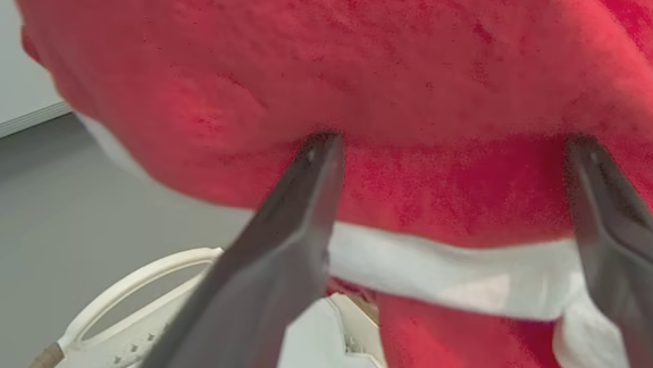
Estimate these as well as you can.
what is distance of the point at x=369, y=65 to the camera
Give it in centimeters. Reply in plain English.
Answer: Maybe 9.9 centimetres.
how far away is the point at x=399, y=282 from the point at x=366, y=64
Give it in centimeters. Reply in plain English.
Answer: I get 5.3 centimetres.
how far the point at x=369, y=65 from the point at x=644, y=127
Give it in centimeters. Reply in plain English.
Answer: I'd say 5.1 centimetres.
